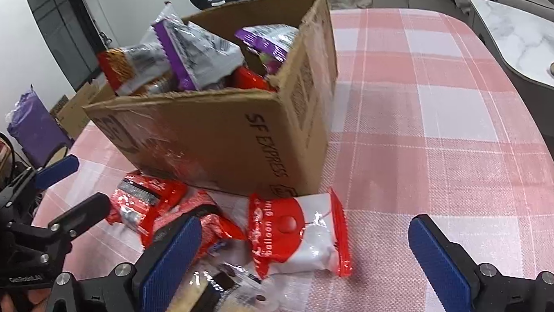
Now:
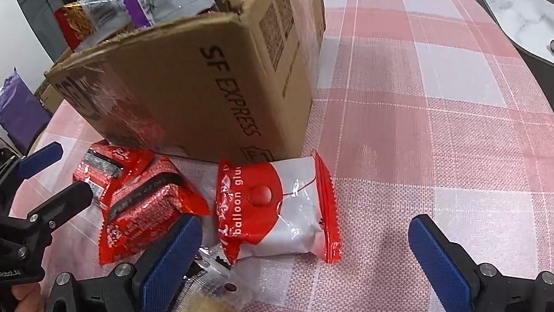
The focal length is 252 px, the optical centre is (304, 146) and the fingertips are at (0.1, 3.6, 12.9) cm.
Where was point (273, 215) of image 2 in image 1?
[297, 240]
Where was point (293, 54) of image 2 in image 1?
[313, 110]
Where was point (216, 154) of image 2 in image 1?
[246, 189]
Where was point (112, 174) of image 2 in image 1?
[149, 202]
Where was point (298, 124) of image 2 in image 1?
[316, 165]
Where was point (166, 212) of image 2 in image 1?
[207, 237]
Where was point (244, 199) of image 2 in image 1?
[274, 227]
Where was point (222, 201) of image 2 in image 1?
[255, 228]
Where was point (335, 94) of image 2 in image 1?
[347, 137]
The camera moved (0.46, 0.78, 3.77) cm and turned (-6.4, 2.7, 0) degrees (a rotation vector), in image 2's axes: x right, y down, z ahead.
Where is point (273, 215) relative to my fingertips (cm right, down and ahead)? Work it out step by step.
Same point in image 1: (297, 240)
Lens distortion: small
Corrected for the turn = (297, 240) rotated by (6.4, -2.7, 0) degrees = (286, 209)
Disparity in x = 286 - 273 = 13 px
Pixels from centre = 286 - 304 = -18 px
Depth = (focal length * move right - pixels from centre * move ahead) / disparity = (252 * 0.46 - (-18) * 3.77) / 13 = (115.92 - (-67.86)) / 13 = 183.78 / 13 = 14.1 cm
Right of the camera = (x - centre x) * depth / focal length = (273 - 304) * 14.1 / 252 = -1.7 cm
Down from the camera = (y - centre y) * depth / focal length = (215 - 146) * 14.1 / 252 = 3.9 cm
Offset = (right, down, depth) - fingertips = (-1.7, 3.9, 14.1) - (0.1, 3.6, 12.9) = (-1.8, 0.3, 1.2) cm
Between the fingers? maybe
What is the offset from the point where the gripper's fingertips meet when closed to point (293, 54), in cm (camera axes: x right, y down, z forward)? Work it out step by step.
Same point in image 1: (313, 110)
Lens distortion: too large to triangulate
Depth ≈ 14.2 cm
Right of the camera ≈ -0.6 cm
Down from the camera ≈ -5.5 cm
Offset = (right, down, depth) - fingertips = (-0.6, -5.5, 14.2) - (0.1, 3.6, 12.9) = (-0.7, -9.1, 1.3) cm
Between the fingers? no
